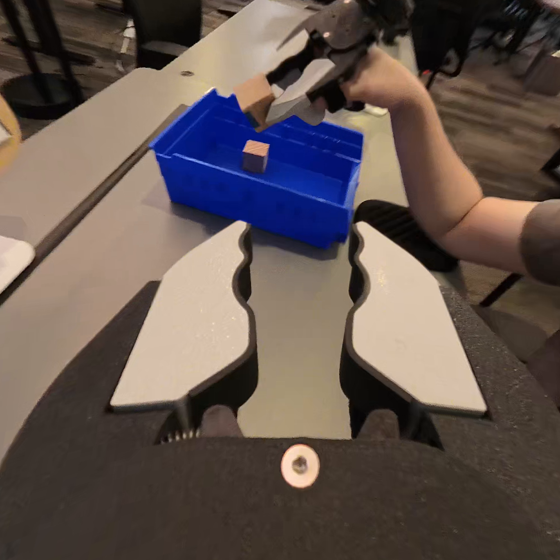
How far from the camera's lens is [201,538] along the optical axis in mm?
47

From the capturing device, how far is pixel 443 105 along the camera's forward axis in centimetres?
257.8

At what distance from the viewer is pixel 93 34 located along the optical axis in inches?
92.35

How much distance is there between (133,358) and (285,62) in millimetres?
366

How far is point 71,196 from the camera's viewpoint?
19.05 inches

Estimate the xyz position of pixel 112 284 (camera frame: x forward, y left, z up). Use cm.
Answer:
(41.3, 20.5, -0.1)

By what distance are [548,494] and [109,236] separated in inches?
19.56

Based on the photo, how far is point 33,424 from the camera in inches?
2.55

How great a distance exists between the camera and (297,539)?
0.152 ft

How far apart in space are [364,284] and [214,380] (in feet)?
0.163

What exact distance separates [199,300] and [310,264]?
15.33 inches

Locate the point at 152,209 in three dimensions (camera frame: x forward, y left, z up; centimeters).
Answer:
(49.1, 19.2, 11.2)

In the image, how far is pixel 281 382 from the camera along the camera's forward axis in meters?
0.372

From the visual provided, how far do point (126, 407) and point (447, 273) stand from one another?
53.0cm

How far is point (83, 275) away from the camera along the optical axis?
1.356 feet

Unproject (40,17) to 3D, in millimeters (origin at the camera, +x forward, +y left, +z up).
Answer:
(1885, 1467, 1626)

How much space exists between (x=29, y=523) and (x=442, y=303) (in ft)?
0.300

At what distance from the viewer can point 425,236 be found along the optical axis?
0.508m
